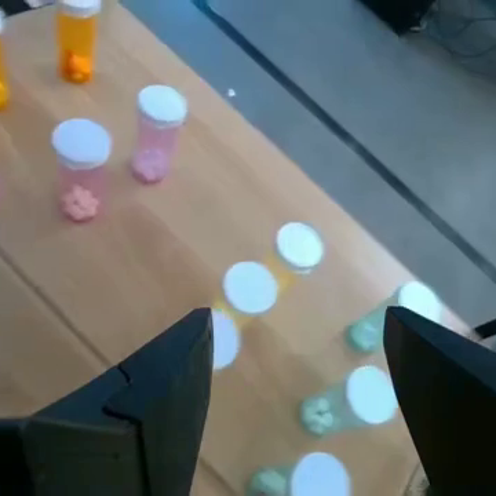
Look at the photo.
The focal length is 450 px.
(1) For the gripper to line up with the orange-yellow medicine bottle at (79, 76), what vertical move in the tool frame is needed?
Solution: Up by 6.0 cm
(2) How far do I shift left or right to line up with the white cap at (81, 138)?
Solution: Left by 9.9 cm
(3) How far ahead of your fingertips is the white cap at (81, 138), counting only the way the gripper faces?
Solution: Approx. 12.7 cm
(4) how far sideways is the pink medicine bottle at (161, 101) from the tool tip
Solution: Left by 6.7 cm
(5) Distance from the jaw tips to the orange-yellow medicine bottle at (79, 76) along the approach axis?
Solution: Approx. 23.0 cm
(6) What distance along the pointing axis separates the jaws from the pink medicine bottle at (161, 101)?
Solution: Approx. 16.2 cm
